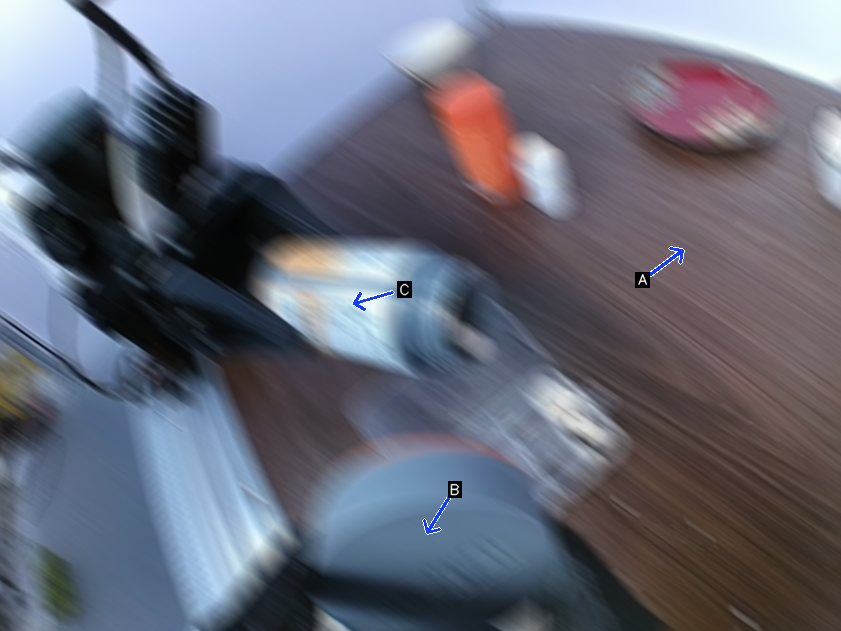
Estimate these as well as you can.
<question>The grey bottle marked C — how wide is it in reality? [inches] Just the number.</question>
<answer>1.9</answer>
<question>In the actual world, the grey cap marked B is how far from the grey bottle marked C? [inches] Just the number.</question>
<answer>4.5</answer>
